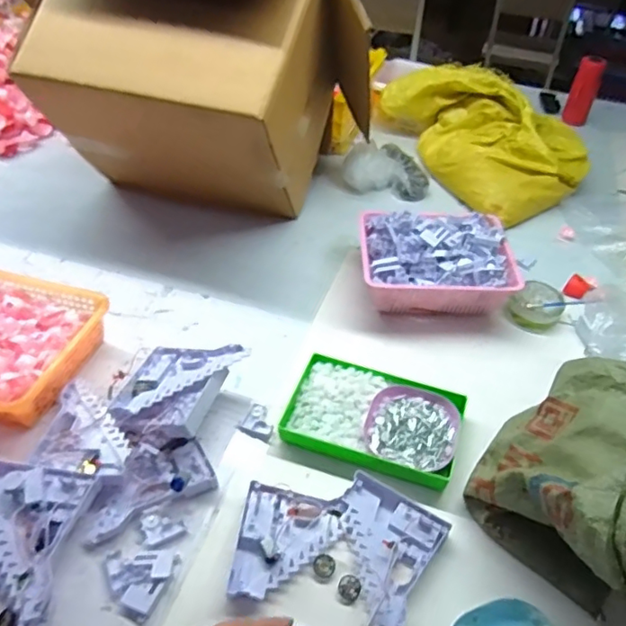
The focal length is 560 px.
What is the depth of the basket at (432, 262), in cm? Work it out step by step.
Edge pixels: (362, 266), (518, 268)
True size ≈ 27.9 cm
Size in the image = √((518 − 362)² + (268 − 266)²) = 156 px
Distance from the camera = focal length × true size / size in the image = 560 × 27.9 / 156 = 100.2 cm
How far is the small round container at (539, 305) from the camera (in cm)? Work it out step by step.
Edge pixels: (515, 293), (558, 321)
True size ≈ 9.2 cm
Size in the image = √((558 − 515)² + (321 − 293)²) = 51 px
Distance from the camera = focal length × true size / size in the image = 560 × 9.2 / 51 = 101.0 cm
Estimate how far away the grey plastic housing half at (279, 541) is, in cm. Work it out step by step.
Edge pixels: (283, 489), (259, 600)
True size ≈ 13.6 cm
Size in the image = √((283 − 259)² + (600 − 489)²) = 114 px
Distance from the camera = focal length × true size / size in the image = 560 × 13.6 / 114 = 66.8 cm
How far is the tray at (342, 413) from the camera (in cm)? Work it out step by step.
Edge pixels: (285, 408), (454, 461)
True size ≈ 25.4 cm
Size in the image = √((454 − 285)² + (461 − 408)²) = 177 px
Distance from the camera = focal length × true size / size in the image = 560 × 25.4 / 177 = 80.4 cm
